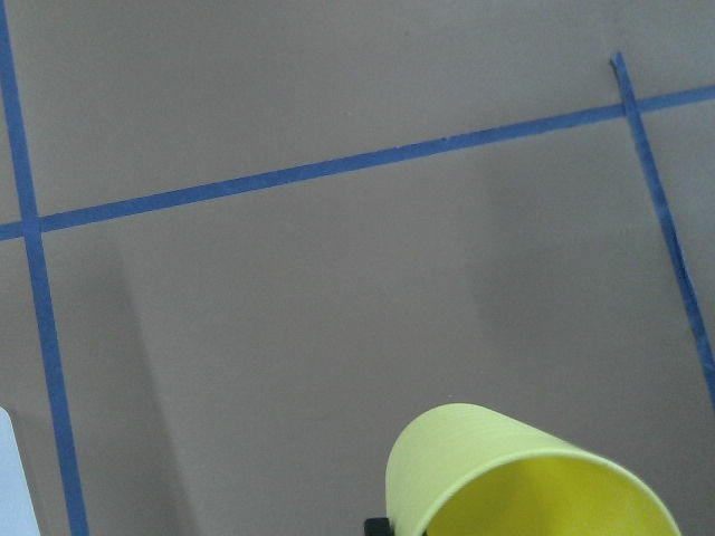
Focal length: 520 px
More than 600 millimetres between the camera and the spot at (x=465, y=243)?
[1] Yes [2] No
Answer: 2
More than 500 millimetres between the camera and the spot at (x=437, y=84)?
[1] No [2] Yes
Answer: 1
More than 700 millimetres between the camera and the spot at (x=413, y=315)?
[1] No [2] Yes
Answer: 1
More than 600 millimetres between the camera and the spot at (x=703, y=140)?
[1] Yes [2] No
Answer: 2
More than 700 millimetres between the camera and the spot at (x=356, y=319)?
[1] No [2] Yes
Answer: 1
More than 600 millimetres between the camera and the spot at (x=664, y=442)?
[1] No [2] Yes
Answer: 1
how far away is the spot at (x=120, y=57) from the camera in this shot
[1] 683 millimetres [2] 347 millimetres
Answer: 2
